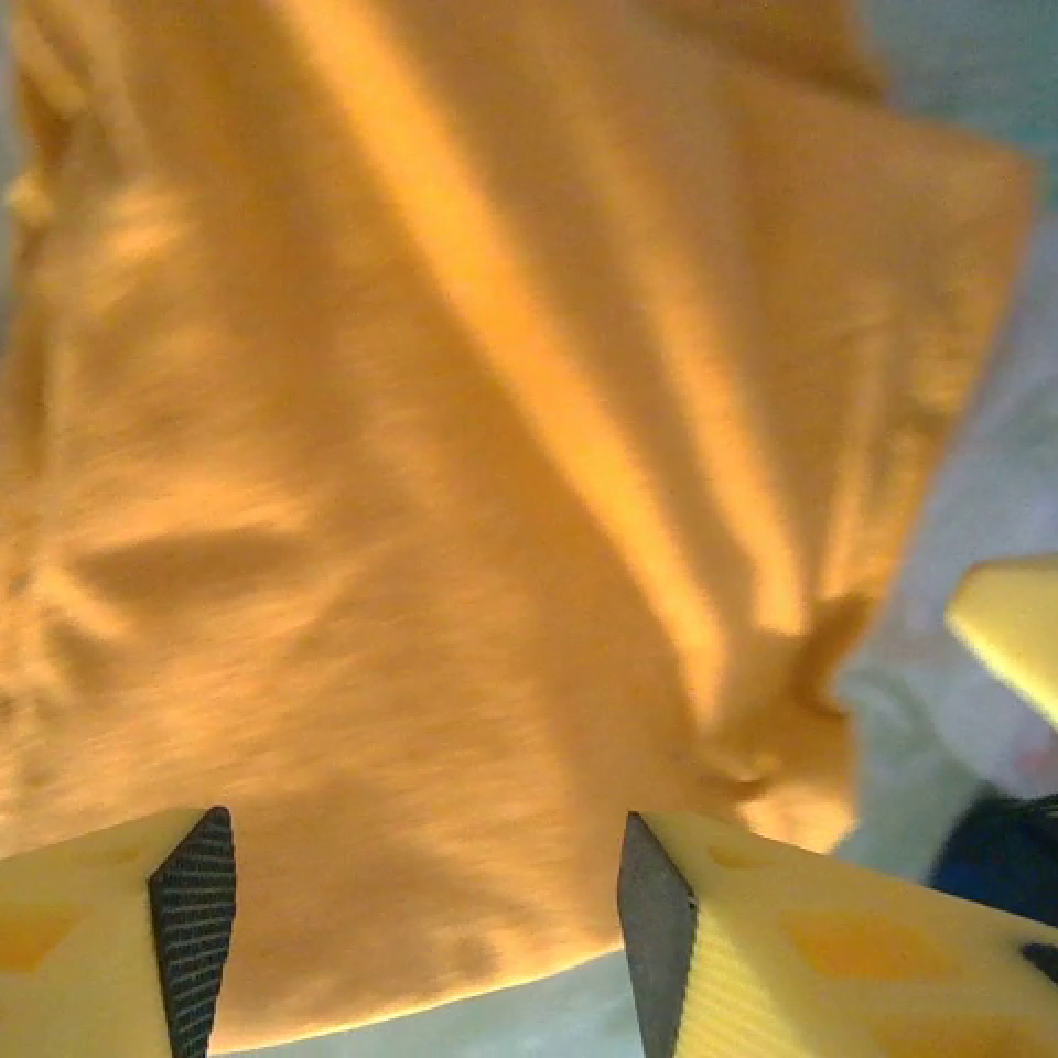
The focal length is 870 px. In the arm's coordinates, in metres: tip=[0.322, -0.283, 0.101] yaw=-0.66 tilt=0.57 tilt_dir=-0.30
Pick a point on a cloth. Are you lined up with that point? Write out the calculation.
Cloth: pixel (490, 369)
Where the gripper would land: (245, 614)
Gap right in the picture ≈ 0.047 m
Gap up in the picture ≈ 0.037 m
Picture right, in the arm's axes = (cos(yaw), sin(yaw)) = (cos(-0.66), sin(-0.66)) = (0.790, -0.613)
Picture up, in the arm's axes = (-sin(yaw), cos(yaw)) = (0.613, 0.790)
Move = gap right * picture right + gap up * picture up = 0.047 * (0.790, -0.613) + 0.037 * (0.613, 0.790) = (0.060, 0.000) m
Target = tip + move = (0.322, -0.283) + (0.060, 0.000) = (0.382, -0.283) m
Length of the move = sqrt(0.060^2 + 0.000^2) = 0.060 m
Lined up (within 0.02 m)? 0.060 >= 0.02, so no
